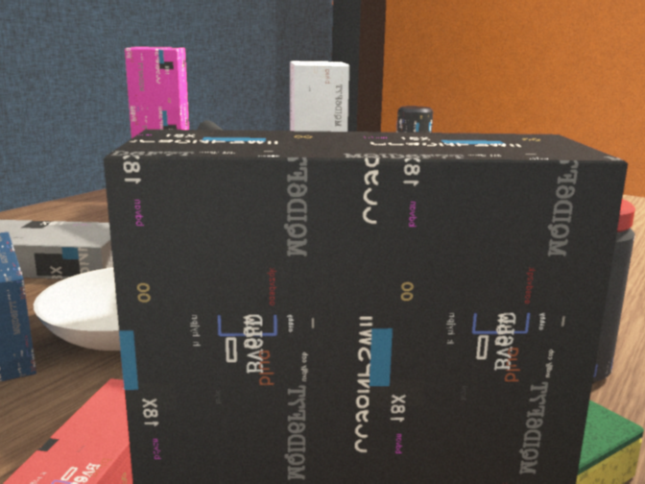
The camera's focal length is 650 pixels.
> Is point (113,212) more remote from the camera than point (52,257)? (yes/no)
No
> depth from camera for point (458,316)
Approximately 227 millimetres.
> Now find how far point (52,257) is from point (184,178).
Estimated: 492 millimetres.
> Measure how far point (45,321) and point (458,316) are from each other.
Roughly 358 millimetres in a straight line.
> quick q: point (175,464) farther from cam than point (184,178)? (yes/no)
Yes
> Now determine: point (537,232) or point (45,321), which is farther from the camera?
Point (45,321) is further.
> Using depth, how far is point (113,212) from point (537,232)?
Around 140 millimetres.
